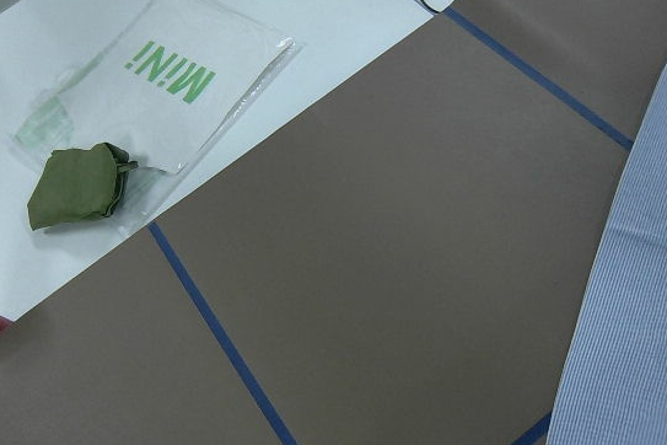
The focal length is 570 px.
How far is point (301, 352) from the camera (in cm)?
50.5
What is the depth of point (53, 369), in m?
0.55
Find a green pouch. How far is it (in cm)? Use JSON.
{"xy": [81, 185], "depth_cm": 72.6}
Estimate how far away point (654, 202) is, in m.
0.49
